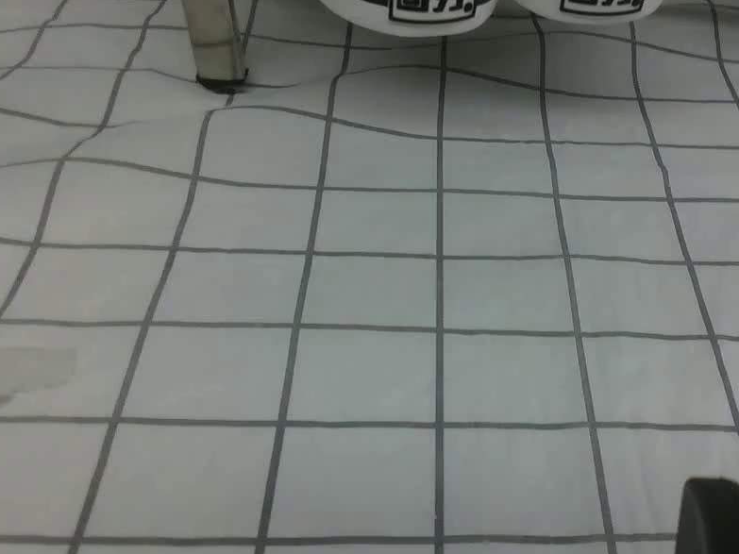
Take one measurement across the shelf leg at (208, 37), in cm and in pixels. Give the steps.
Actual size: about 2.1 cm
Edge pixels: (190, 41), (238, 31)
Size in pixels = sqrt((238 - 190)^2 + (41 - 31)^2) = 49 px
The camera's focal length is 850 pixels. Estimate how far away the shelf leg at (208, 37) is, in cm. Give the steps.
Distance = focal length * actual size / size in pixels = 850 * 2.1 / 49 = 36.4 cm
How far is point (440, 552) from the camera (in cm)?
23.2
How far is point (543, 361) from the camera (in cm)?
28.2
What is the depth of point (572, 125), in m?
0.382
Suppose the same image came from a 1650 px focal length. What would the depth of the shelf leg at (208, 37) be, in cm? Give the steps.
Distance = focal length * actual size / size in pixels = 1650 * 2.1 / 49 = 70.7 cm
